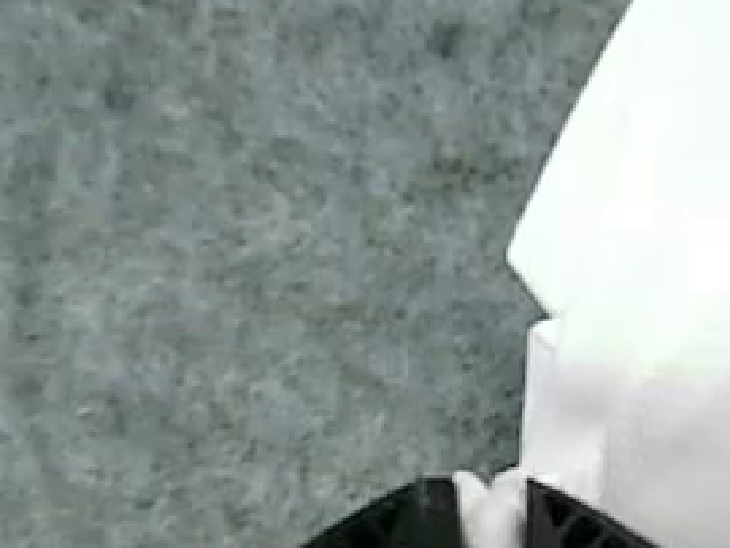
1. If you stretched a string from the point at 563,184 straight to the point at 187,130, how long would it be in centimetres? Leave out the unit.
3.9
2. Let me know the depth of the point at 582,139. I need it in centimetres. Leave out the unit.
12.5
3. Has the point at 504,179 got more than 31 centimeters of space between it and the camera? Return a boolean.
false
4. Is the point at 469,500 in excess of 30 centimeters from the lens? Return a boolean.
false
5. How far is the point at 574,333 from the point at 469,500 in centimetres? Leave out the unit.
2.2
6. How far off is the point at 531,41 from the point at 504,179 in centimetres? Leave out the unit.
1.4
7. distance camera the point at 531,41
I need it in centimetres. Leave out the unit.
12.6
